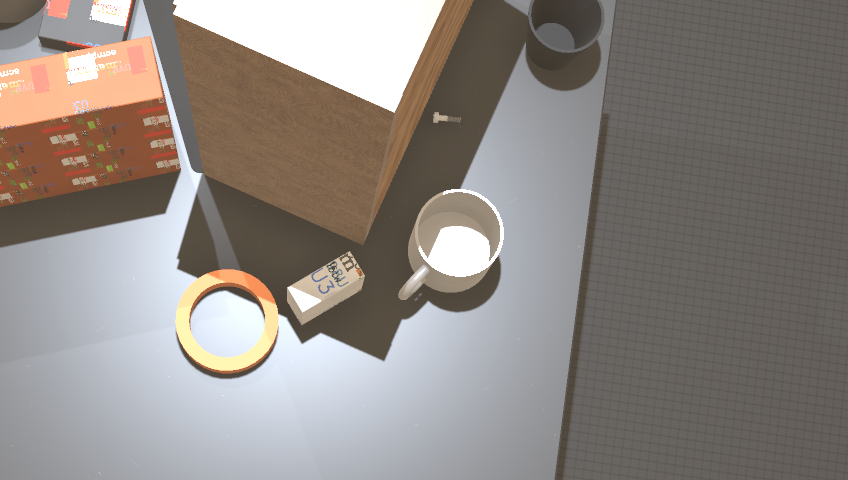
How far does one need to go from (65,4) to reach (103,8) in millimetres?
39

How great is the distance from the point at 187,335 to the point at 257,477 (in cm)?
15.8

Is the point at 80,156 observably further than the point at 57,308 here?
No

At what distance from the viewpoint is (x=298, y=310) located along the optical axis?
1746 millimetres

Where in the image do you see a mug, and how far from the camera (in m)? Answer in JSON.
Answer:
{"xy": [453, 242], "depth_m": 1.830}

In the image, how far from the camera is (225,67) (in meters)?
1.391

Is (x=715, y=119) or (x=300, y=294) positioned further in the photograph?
(x=715, y=119)

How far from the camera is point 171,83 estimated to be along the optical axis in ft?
6.045

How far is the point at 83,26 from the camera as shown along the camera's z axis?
181.8cm

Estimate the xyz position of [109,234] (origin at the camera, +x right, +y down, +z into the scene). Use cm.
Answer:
(-32.1, -0.6, 180.8)

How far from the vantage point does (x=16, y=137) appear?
1570mm

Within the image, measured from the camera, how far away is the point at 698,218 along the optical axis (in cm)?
271.6

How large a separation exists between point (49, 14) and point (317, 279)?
0.400 meters

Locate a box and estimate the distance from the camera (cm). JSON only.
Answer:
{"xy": [325, 288], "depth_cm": 172.5}

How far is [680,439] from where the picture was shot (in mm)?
2649

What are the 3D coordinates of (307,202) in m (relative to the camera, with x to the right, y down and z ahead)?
(-0.114, -0.037, 1.742)

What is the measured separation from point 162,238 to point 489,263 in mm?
342

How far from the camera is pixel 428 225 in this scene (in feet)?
6.009

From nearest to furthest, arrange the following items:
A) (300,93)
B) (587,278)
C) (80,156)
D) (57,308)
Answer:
(300,93) → (80,156) → (57,308) → (587,278)
